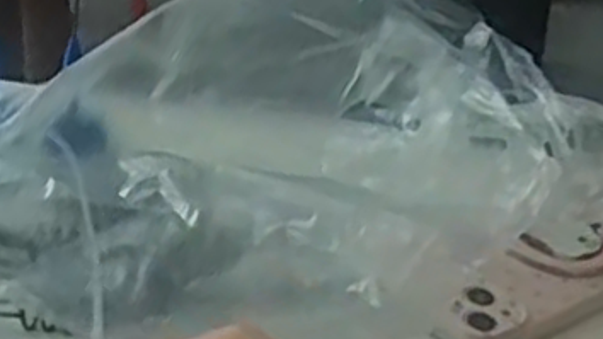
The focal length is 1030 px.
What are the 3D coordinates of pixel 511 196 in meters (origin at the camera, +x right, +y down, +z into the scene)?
(0.086, 0.011, 0.432)

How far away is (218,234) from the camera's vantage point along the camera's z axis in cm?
42.9

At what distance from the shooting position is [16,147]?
1.803 feet

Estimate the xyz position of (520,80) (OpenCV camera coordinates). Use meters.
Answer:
(0.108, -0.044, 0.514)

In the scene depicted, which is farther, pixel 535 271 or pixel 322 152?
pixel 322 152

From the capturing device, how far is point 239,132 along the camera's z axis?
552 mm

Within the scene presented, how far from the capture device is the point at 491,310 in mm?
453

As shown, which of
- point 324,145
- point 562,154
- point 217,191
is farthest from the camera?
point 324,145

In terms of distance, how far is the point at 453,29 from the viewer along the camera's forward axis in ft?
1.90

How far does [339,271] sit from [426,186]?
0.07 m

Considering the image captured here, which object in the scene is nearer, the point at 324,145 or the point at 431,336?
the point at 431,336

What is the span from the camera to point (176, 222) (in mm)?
389

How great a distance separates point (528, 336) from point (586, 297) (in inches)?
1.59

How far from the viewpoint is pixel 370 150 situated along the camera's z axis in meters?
0.52

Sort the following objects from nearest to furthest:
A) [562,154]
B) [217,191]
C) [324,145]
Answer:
[217,191] → [562,154] → [324,145]

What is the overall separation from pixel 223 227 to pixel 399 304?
3.21 inches

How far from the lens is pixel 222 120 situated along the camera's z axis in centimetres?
55.2

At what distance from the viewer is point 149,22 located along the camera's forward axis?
0.49 meters

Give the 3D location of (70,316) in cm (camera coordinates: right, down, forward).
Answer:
(-9.4, 5.9, 42.0)

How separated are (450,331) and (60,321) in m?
0.16

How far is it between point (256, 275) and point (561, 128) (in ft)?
0.49

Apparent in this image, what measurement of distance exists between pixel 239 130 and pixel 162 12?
9.1 centimetres
